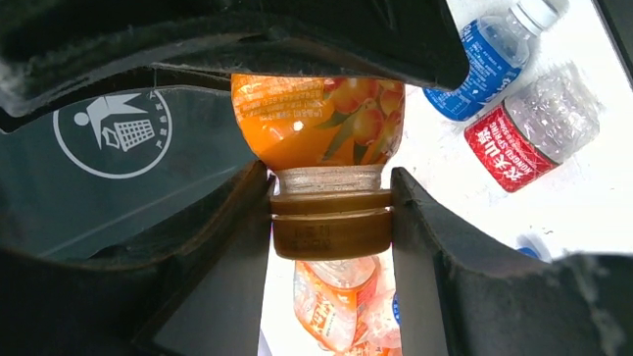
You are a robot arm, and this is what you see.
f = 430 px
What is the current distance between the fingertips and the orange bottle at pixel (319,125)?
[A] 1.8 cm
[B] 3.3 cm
B

